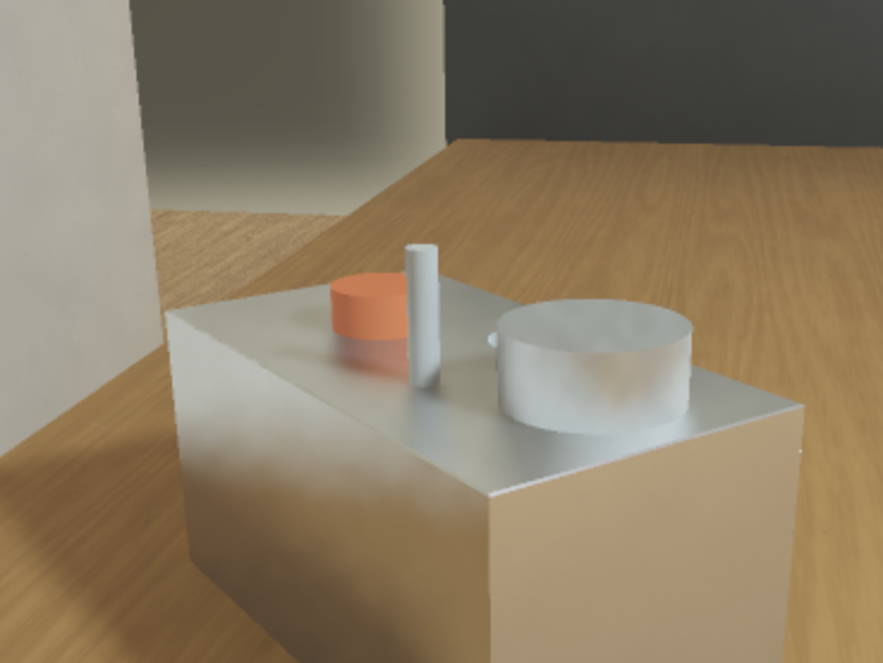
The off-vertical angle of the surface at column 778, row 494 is 0 degrees.
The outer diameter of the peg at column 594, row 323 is 4 centimetres.
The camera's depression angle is 16 degrees.
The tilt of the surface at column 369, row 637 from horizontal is 90 degrees.
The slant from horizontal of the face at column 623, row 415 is 90 degrees.
